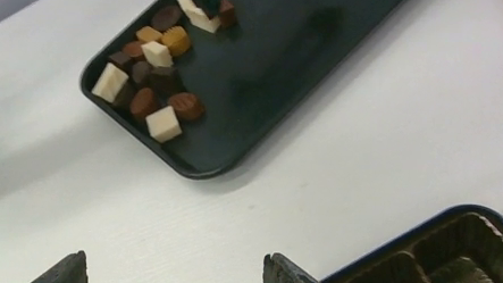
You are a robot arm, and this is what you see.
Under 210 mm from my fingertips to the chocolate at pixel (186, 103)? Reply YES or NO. NO
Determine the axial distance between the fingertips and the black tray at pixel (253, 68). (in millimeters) 316 mm
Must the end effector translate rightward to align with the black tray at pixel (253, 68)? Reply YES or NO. YES
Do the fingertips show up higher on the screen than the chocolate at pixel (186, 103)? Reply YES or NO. NO
